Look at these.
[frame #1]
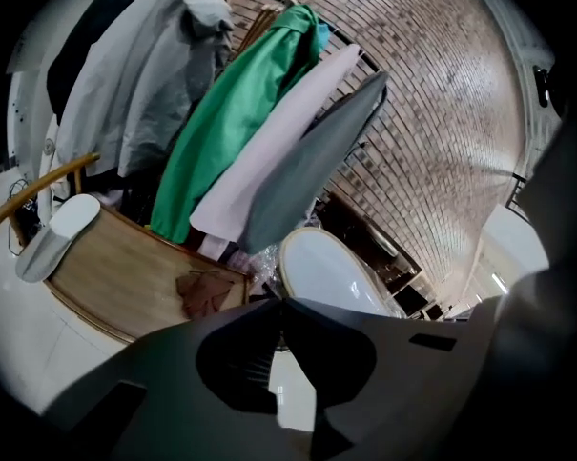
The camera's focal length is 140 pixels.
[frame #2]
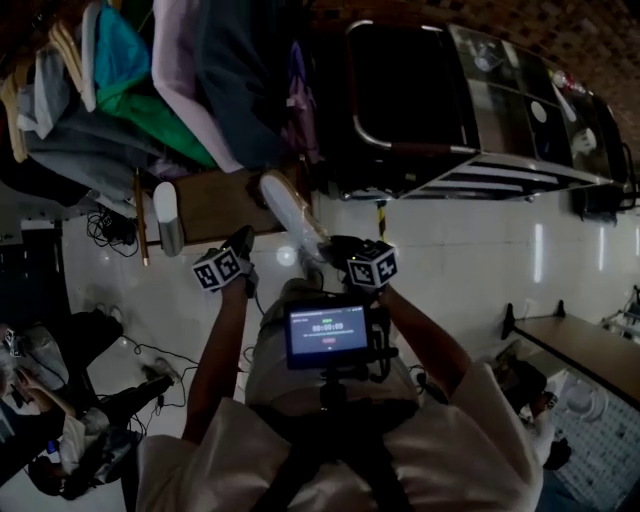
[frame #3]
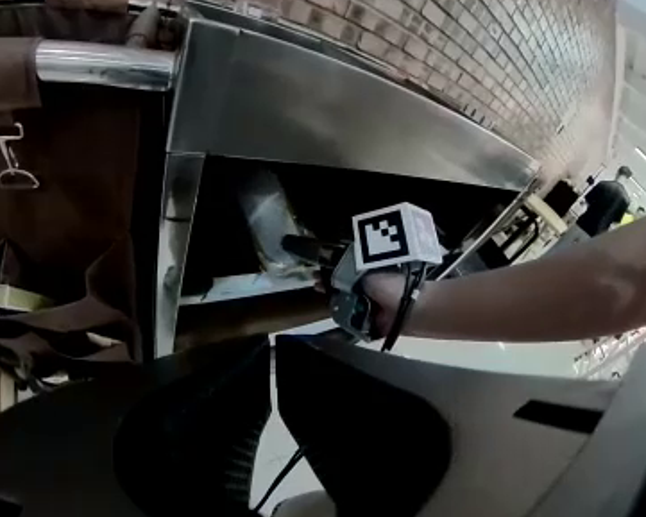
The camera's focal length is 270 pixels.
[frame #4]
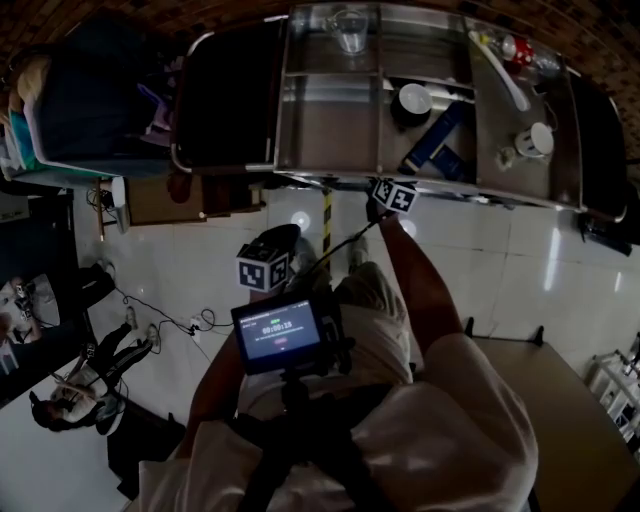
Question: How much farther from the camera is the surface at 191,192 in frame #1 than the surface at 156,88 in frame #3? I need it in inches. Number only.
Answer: 5.0

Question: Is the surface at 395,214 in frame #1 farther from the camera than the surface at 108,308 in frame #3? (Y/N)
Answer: Y.

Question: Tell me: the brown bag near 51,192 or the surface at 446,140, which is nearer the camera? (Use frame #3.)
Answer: brown bag near 51,192

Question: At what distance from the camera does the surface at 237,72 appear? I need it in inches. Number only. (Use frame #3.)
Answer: 4.4

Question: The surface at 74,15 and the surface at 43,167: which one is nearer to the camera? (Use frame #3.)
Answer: surface at 43,167

